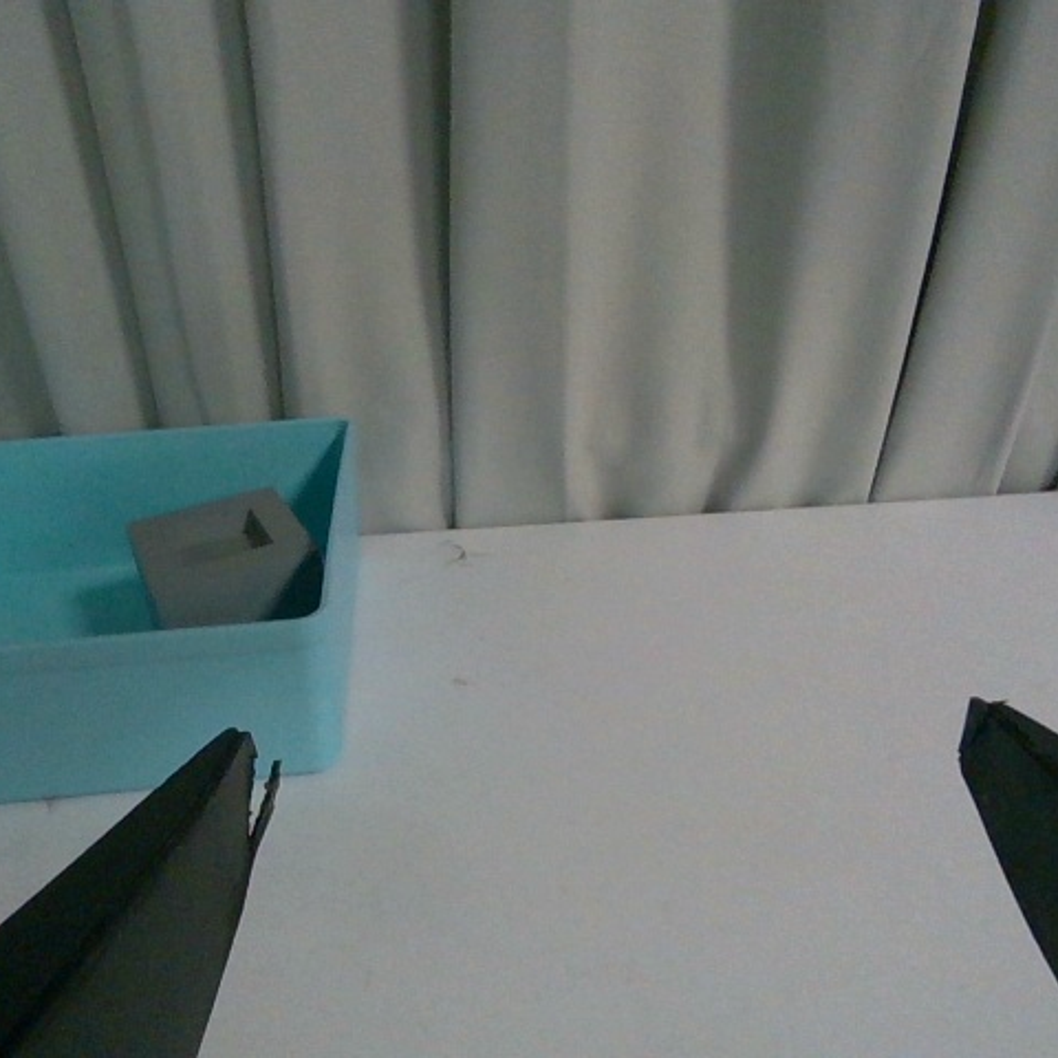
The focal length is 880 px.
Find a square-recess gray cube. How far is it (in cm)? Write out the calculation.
Pixel: (234, 560)
Edges: (149, 586), (313, 543)
Apparent span = sqrt((313 - 149)**2 + (586 - 543)**2) = 170 px
Real span ~ 8.7 cm
Distance from the camera = focal length * real span / apparent span = 880 * 8.7 / 170 = 45.0 cm
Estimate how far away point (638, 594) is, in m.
0.584
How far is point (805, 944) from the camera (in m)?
0.362
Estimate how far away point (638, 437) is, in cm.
64.1
